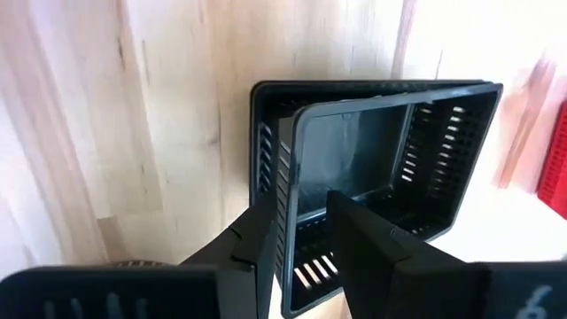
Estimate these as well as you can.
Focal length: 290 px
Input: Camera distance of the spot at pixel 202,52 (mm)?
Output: About 179 mm
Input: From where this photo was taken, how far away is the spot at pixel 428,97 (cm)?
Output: About 16.0 cm
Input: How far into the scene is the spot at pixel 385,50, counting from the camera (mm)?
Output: About 215 mm
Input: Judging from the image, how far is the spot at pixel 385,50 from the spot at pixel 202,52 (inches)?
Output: About 5.2 in
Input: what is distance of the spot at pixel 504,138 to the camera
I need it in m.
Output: About 0.296 m
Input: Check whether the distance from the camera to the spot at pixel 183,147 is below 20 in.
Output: Yes
